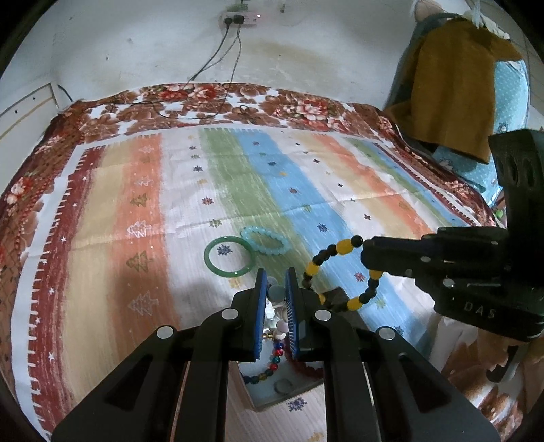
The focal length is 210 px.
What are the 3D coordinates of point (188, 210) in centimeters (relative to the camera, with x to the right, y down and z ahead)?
(-15.5, -2.5, 35.3)

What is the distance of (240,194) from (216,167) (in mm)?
110

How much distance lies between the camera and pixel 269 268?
310 millimetres

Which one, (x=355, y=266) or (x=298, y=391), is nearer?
(x=298, y=391)

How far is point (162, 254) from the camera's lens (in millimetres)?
278

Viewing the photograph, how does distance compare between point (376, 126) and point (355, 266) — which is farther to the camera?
point (376, 126)

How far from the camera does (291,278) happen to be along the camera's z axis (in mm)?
110

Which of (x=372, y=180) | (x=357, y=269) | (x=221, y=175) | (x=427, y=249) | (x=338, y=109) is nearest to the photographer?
(x=427, y=249)

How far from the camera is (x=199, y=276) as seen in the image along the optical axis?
0.271 m

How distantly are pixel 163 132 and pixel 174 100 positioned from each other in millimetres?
314

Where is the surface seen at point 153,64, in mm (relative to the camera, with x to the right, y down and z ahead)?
(-580, -760, 644)

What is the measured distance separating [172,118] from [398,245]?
78.1cm

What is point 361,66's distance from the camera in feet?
3.229

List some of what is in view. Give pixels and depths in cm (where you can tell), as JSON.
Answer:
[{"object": "striped cloth", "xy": [340, 204], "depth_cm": 46.9}, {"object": "open box", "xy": [258, 401], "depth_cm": 17.0}, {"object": "yellow-and-black bead bracelet", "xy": [343, 272]}, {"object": "green bangle", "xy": [228, 255]}, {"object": "mustard garment", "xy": [452, 95]}, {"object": "pale blue bead bracelet", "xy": [264, 240]}]

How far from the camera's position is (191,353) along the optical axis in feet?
0.208

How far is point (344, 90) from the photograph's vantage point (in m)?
1.097

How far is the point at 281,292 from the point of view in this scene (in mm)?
116

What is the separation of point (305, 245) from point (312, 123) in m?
0.746
